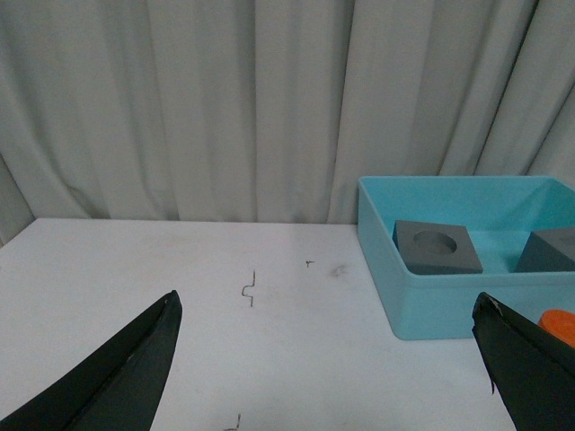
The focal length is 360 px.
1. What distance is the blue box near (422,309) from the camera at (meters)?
0.377
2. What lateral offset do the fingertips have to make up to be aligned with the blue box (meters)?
right by 0.135
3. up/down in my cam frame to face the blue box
down
